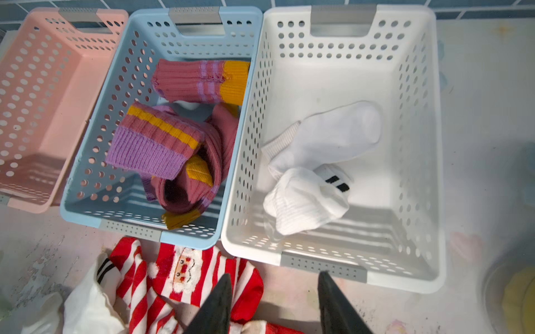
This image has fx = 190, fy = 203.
to point at the white sock at pixel (x=338, y=134) how must the gripper move in left right and up down
No need to be exact. Tell me briefly.
Answer: The move is 10 cm right and 1 cm up.
What forward advance puts the fingertips level with the red Santa sock at pixel (x=186, y=272)? No need to be exact. Tell me briefly.
Answer: Still 12 cm.
how far sideways is the blue basket at pixel (x=104, y=202) from the tool tip
No need to be exact. Tell me briefly.
Answer: 24 cm left.
How far would my fingertips travel in a straight line to get to the white basket at pixel (x=383, y=246)? No need to be exact. Tell me briefly.
Answer: roughly 22 cm
How far is the white sock at pixel (x=338, y=134) in front of your fingers, counting only the direction they point? No need to be exact. Tell me briefly.
Answer: Roughly 22 cm.
